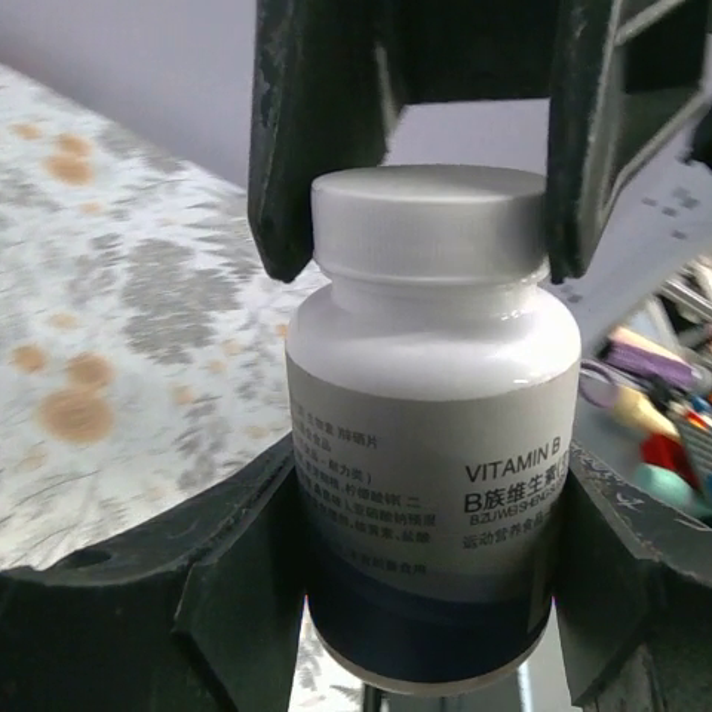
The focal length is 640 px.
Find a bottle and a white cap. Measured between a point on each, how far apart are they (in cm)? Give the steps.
Bottle: at (433, 344), depth ≈ 9.3 cm
White cap: at (416, 223), depth ≈ 8.9 cm
Gap in the image plane ≈ 1.7 cm
Depth gap = 9.3 - 8.9 = 0.4 cm
Straight-line distance = √(gap in the image plane² + depth gap²) = √(1.7² + 0.4²) = 1.7 cm
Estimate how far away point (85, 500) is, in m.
0.405
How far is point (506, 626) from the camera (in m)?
0.110
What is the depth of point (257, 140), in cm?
9.5
